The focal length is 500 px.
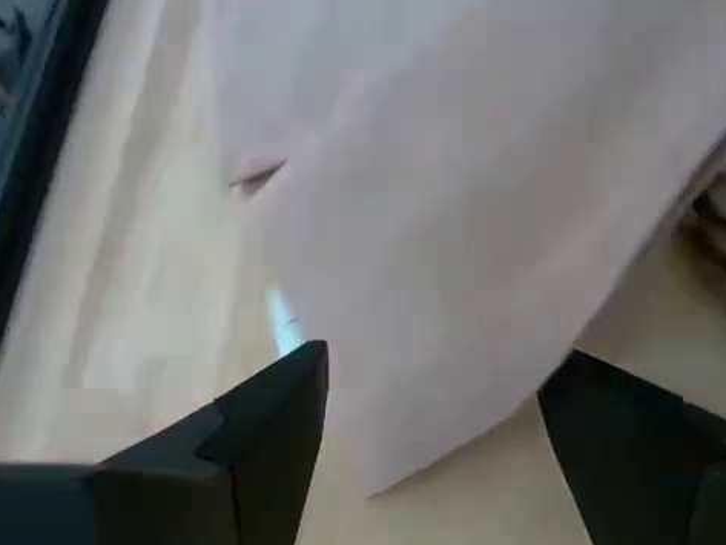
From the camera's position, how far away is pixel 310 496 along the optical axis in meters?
0.15

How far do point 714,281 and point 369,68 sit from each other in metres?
0.12

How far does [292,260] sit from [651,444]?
127mm

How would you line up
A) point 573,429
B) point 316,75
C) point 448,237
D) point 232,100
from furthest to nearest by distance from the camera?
point 232,100, point 316,75, point 448,237, point 573,429

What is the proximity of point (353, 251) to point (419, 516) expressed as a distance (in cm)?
7.9

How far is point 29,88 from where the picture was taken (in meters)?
0.28

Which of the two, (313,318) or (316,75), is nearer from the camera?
(313,318)

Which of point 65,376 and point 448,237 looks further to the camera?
point 65,376

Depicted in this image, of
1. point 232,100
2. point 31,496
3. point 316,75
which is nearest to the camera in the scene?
point 31,496

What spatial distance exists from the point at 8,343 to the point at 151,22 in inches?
7.15

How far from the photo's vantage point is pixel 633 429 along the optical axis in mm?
69

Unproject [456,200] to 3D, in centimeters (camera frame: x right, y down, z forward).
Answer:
(2.6, -2.0, 13.6)

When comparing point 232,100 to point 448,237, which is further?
point 232,100

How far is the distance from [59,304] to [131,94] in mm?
112

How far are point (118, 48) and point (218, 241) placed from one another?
162 millimetres

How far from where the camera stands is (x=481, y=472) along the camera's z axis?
0.417 ft

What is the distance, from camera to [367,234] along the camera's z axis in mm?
155

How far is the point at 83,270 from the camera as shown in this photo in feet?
0.78

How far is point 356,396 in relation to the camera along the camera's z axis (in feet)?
0.48

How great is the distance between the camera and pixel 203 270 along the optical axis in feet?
0.65

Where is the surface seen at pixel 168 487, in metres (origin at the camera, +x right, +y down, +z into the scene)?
(-0.017, 0.019, 0.044)

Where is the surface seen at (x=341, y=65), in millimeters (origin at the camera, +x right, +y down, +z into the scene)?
(-8, -77, 185)

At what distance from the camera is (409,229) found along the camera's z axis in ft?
0.48
